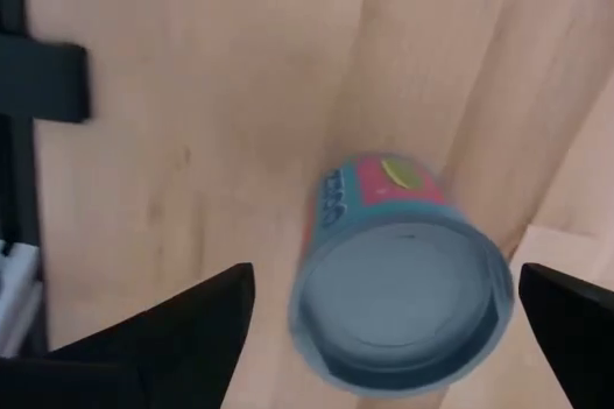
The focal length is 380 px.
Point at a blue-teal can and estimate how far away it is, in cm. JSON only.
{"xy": [397, 270], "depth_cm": 10.6}
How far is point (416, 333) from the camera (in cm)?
11.4
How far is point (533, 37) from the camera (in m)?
0.132
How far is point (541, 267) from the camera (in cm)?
10.2
